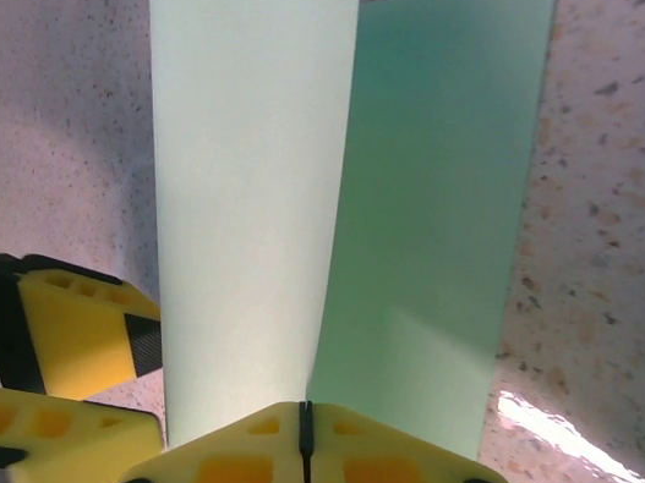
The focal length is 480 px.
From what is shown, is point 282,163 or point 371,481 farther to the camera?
point 282,163

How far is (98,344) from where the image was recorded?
0.177 metres

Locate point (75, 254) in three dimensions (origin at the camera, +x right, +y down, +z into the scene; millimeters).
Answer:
(-157, 8, 295)

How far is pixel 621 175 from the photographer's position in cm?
8.0

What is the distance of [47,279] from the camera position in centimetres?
17.5

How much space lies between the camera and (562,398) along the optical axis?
3.66 inches

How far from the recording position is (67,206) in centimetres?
28.9

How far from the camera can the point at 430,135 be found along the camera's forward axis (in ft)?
0.341

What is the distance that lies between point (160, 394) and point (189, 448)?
181mm

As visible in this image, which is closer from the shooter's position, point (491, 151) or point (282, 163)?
point (491, 151)

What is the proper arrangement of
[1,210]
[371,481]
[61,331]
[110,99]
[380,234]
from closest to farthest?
[371,481] < [380,234] < [61,331] < [110,99] < [1,210]

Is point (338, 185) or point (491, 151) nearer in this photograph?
point (491, 151)

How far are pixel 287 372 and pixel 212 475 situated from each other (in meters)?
0.070

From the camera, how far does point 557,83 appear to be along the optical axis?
8.5 cm

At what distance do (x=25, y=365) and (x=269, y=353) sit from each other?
10.6 cm

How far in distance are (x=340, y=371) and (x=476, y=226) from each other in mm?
60

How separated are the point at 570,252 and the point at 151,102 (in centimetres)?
16.3

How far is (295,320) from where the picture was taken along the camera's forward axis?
13.4cm

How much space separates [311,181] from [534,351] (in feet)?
0.208

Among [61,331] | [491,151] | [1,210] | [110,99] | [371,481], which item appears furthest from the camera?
[1,210]

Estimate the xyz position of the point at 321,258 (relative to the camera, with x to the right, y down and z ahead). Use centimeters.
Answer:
(0.0, 0.5, 12.8)

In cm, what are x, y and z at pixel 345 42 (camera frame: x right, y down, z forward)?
(0.5, -4.4, 10.7)

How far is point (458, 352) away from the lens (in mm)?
108
